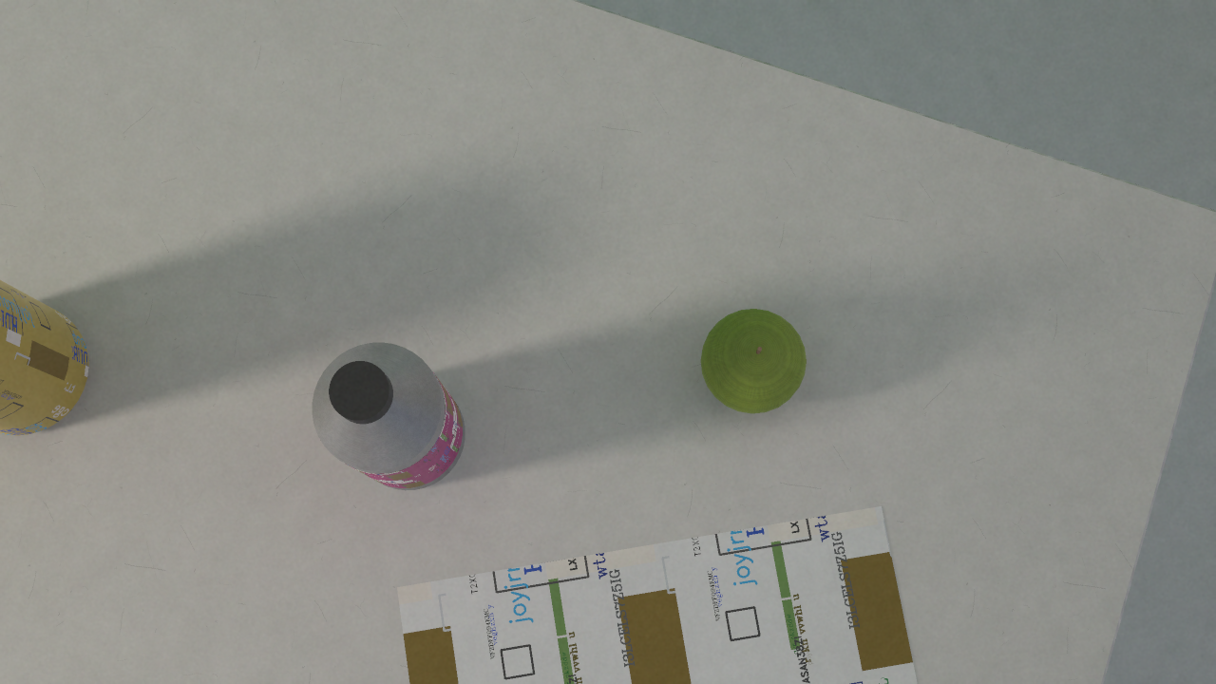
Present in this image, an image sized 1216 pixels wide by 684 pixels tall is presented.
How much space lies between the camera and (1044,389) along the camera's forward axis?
33.72 inches

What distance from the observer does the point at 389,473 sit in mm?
750

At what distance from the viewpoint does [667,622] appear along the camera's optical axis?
830 millimetres

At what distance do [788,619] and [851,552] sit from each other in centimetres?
5.6

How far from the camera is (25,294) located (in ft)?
2.630

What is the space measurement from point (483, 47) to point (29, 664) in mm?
472

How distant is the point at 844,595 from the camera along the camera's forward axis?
2.732 feet

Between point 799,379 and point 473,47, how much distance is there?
1.001 feet

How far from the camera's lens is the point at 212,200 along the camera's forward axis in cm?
88.4

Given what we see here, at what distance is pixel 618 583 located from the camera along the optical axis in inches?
32.88

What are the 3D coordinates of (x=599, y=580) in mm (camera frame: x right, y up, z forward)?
(-5, -144, 835)

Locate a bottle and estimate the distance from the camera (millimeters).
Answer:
(389, 416), 707 millimeters

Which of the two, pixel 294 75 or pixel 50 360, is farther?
pixel 294 75

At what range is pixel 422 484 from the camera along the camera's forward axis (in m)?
0.827

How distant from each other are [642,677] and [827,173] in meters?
0.335

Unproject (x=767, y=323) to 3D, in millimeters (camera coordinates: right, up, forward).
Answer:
(93, 11, 812)

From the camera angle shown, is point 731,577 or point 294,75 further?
point 294,75
